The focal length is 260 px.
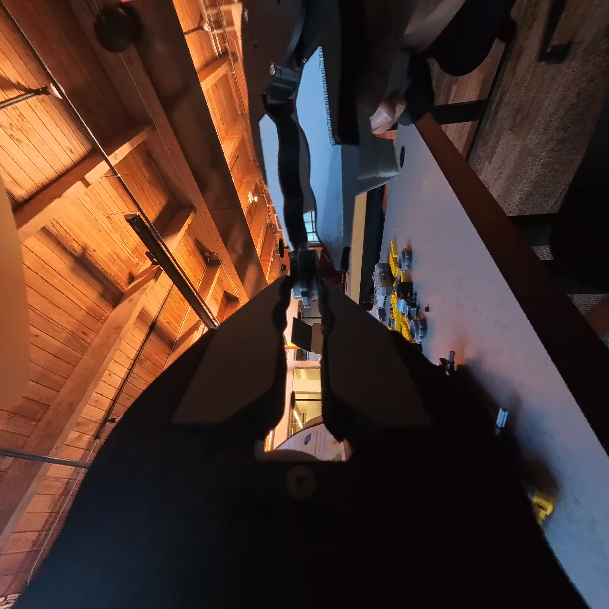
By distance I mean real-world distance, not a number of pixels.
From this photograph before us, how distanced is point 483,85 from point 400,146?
130.1 centimetres

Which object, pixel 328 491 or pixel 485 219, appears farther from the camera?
pixel 485 219

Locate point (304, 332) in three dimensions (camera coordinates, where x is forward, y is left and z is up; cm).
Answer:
(233.9, 0.1, -26.0)

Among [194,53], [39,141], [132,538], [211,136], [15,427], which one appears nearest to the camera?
[132,538]

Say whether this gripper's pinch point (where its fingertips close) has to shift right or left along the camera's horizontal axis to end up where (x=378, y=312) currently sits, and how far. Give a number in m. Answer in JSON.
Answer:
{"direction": "right", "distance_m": 0.196}

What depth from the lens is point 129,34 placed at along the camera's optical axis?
268.8 cm

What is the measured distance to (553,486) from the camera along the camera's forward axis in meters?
0.148

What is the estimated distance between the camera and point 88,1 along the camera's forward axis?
257.3 centimetres

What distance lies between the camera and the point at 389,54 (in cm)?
11.2

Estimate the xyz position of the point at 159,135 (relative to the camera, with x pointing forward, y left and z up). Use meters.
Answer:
(3.544, 2.017, 2.343)

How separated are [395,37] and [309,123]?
4.7cm

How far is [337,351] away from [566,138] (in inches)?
51.61

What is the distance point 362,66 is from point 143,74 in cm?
436.6

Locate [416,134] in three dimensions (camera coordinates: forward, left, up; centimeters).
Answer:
(37.5, -16.4, 25.0)

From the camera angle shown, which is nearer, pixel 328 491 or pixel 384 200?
pixel 328 491

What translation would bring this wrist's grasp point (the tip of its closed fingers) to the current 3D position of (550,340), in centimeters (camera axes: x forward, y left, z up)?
(0.1, -14.7, -3.6)

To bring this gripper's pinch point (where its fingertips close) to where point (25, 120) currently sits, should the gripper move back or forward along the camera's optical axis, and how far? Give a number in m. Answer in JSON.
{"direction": "forward", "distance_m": 2.068}

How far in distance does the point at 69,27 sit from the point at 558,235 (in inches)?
175.66

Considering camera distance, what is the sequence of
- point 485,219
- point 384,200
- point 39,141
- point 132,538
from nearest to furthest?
point 132,538 → point 485,219 → point 384,200 → point 39,141

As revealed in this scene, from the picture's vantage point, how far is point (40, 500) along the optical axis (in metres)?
2.289

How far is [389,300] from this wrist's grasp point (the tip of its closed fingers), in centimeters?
44.3

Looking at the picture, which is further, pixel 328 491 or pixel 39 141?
pixel 39 141

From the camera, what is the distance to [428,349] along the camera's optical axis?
35.5 centimetres

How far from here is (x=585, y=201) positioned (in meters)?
0.250

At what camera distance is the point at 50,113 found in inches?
95.19

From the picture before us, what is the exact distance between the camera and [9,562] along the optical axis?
81.42 inches

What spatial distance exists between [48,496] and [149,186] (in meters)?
3.771
